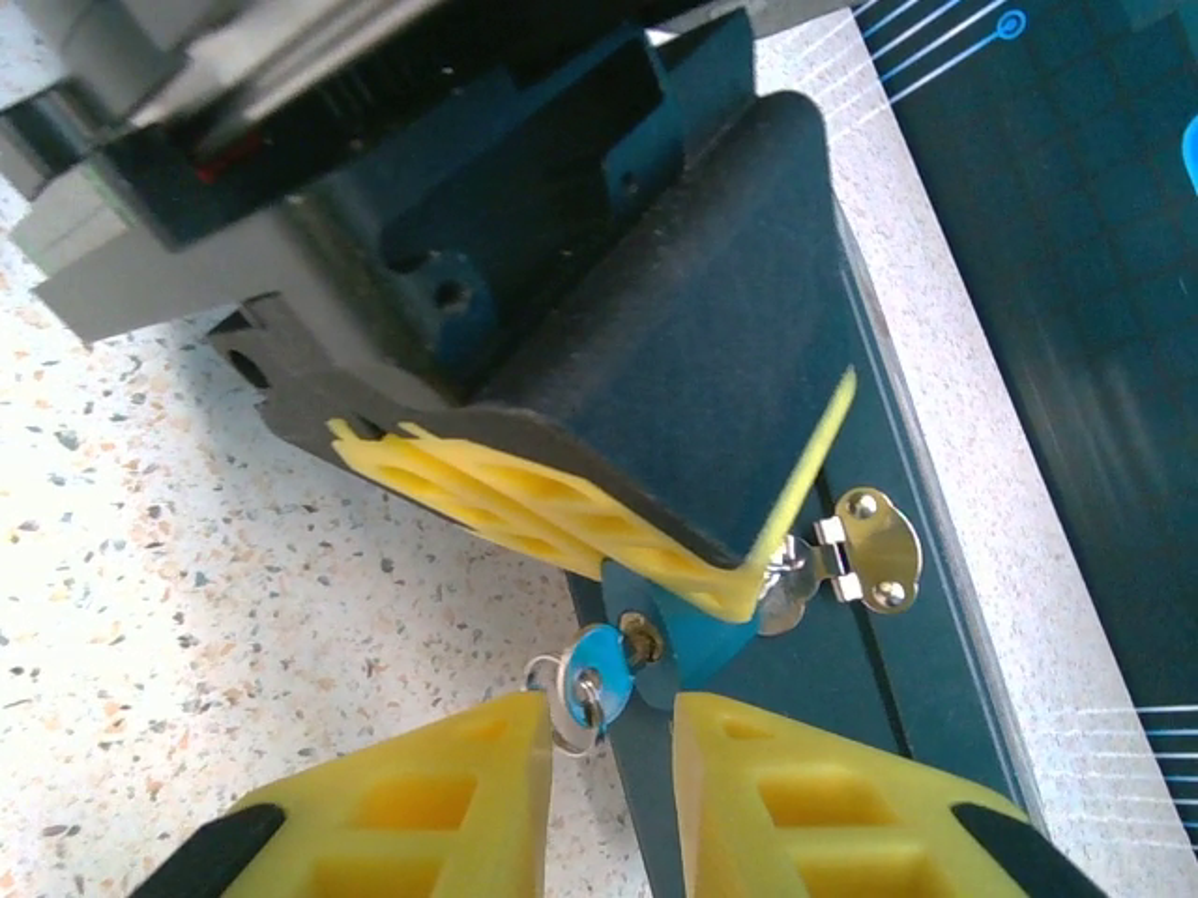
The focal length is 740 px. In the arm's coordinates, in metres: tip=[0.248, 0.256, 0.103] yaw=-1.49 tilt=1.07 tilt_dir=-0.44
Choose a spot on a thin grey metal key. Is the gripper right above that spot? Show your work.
Thin grey metal key: pixel (592, 696)
Spot straight below the gripper: (581, 730)
Offset right in the image ~ 0.002 m
Offset up in the image ~ 0.004 m
Image right, in the arm's axes = (cos(yaw), sin(yaw)) = (cos(-1.49), sin(-1.49)) = (0.081, -0.997)
Image up, in the arm's axes = (-sin(yaw), cos(yaw)) = (0.997, 0.081)
Move = offset right * image right + offset up * image up = 0.002 * (0.081, -0.997) + 0.004 * (0.997, 0.081) = (0.004, -0.002) m
Target = tip + move = (0.248, 0.256) + (0.004, -0.002) = (0.252, 0.254) m
Distance to move = sqrt(0.004**2 + (-0.002)**2) = 0.004 m
Lined up (within 0.02 m)? 0.004 < 0.02, so yes
